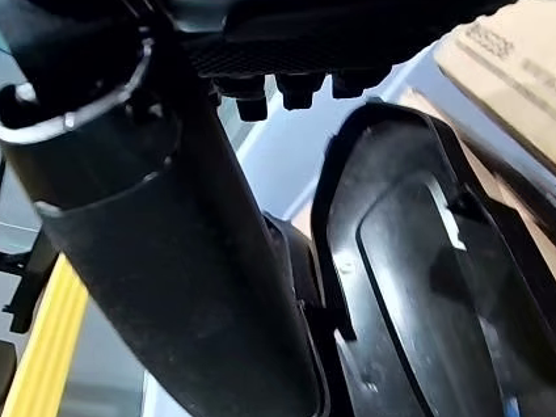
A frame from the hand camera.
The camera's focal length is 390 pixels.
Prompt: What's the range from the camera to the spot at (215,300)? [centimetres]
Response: 6.8 cm

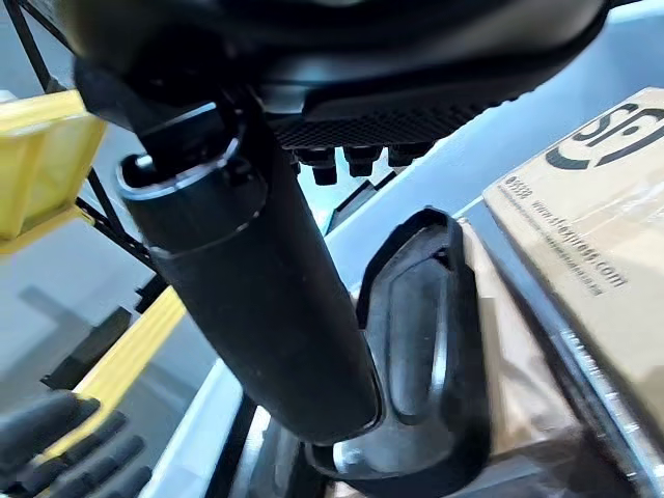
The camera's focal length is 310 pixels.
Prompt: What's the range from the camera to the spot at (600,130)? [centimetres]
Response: 21.6 cm

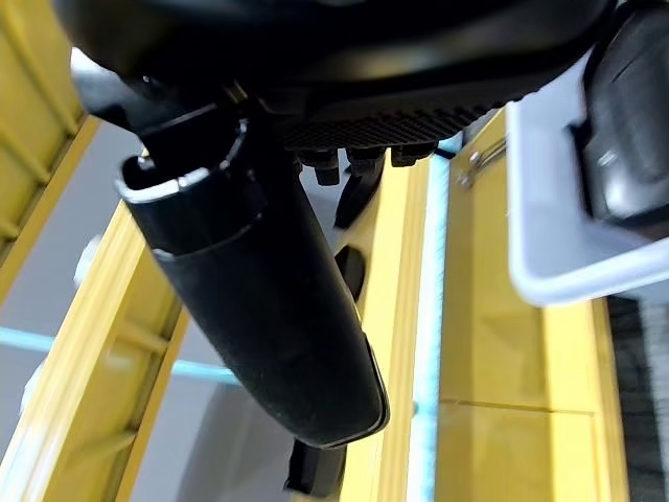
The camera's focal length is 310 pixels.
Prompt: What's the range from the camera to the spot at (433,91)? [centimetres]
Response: 5.3 cm

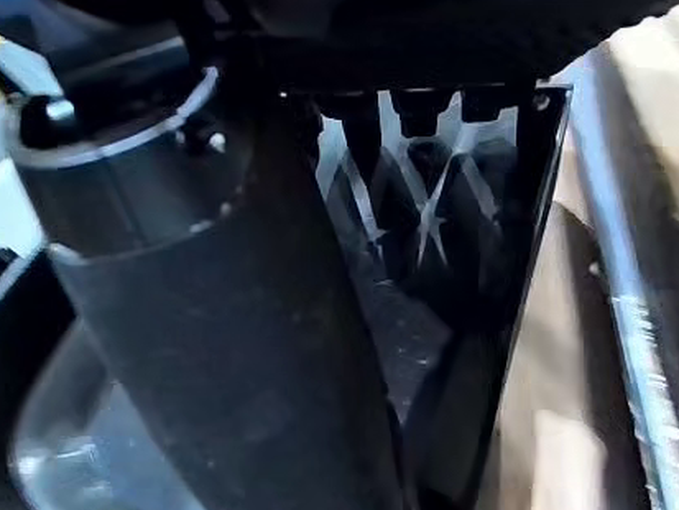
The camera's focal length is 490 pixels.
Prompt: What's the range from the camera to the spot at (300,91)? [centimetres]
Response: 7.5 cm

